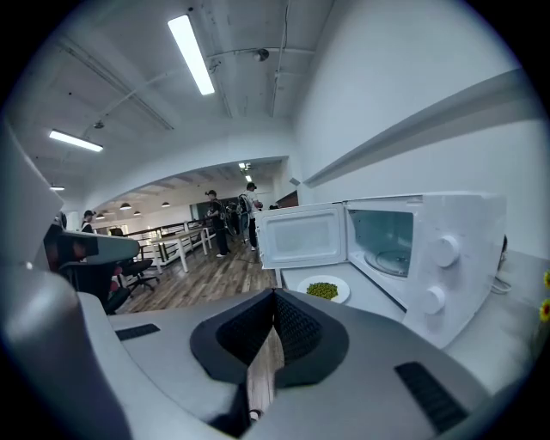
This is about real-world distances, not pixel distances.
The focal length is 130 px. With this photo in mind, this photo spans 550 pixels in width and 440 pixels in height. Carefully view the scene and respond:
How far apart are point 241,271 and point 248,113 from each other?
11.036 feet

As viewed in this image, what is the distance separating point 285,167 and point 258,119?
4.380 feet

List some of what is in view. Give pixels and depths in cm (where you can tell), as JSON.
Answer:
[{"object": "microwave", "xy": [430, 248]}, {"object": "plate", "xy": [343, 290], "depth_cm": 31.6}]

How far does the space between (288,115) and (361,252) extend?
336.0 cm

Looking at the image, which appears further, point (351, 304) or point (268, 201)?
point (268, 201)

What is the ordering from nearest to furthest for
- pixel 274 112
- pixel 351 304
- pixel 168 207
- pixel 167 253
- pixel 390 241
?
1. pixel 351 304
2. pixel 390 241
3. pixel 274 112
4. pixel 167 253
5. pixel 168 207

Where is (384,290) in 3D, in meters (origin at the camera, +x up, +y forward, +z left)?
(-0.188, 0.271, -0.298)

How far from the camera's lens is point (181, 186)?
14.079 feet

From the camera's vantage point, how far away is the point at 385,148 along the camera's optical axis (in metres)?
0.824

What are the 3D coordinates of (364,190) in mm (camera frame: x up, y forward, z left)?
(338, 1201, -938)

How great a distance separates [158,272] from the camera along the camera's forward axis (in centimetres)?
211.1

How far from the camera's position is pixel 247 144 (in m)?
2.533

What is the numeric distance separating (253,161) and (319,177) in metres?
1.523

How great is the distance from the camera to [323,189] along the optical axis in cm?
211.5

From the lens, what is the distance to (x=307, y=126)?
187.6 centimetres

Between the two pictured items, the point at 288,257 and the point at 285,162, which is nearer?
the point at 288,257

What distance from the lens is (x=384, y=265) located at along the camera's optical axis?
316 millimetres

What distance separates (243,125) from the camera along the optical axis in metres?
2.474
